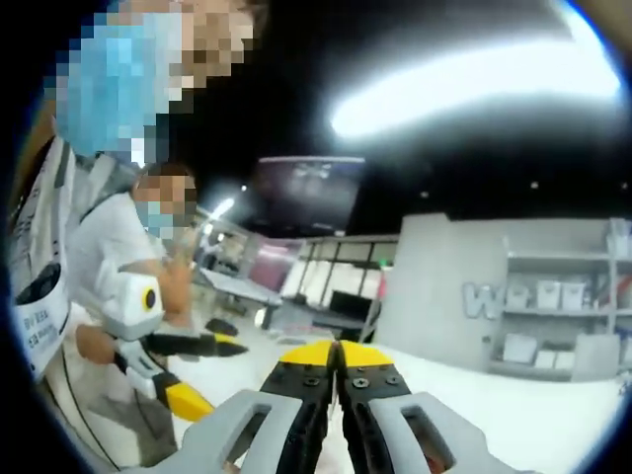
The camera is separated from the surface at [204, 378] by 0.24 m.
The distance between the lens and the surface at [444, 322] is 2.30 m.
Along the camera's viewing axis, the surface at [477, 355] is 1.80 m out.
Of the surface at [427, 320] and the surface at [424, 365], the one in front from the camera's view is the surface at [424, 365].
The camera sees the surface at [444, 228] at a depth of 2.82 m.
